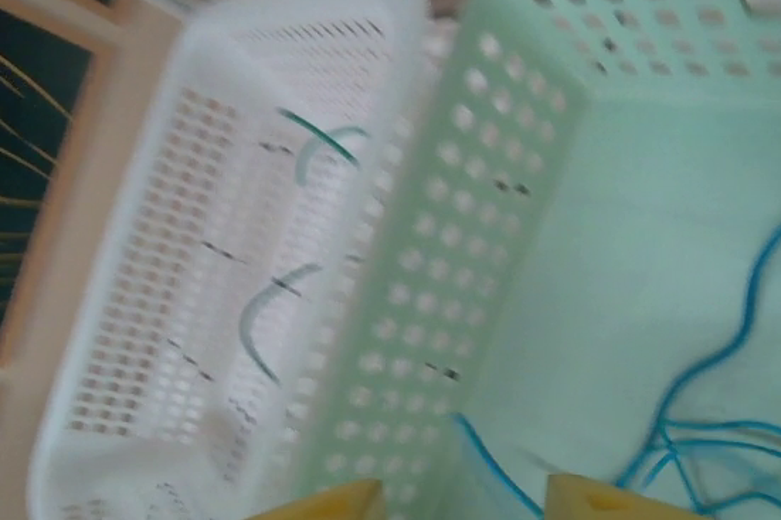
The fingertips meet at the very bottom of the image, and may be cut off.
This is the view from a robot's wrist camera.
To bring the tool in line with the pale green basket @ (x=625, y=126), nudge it right.
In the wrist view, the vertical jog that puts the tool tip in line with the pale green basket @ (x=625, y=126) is thirty-one millimetres up.
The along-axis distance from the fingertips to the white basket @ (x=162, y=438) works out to two hundred fifty-six millimetres.
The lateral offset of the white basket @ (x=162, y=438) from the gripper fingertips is two hundred twenty millimetres to the left.
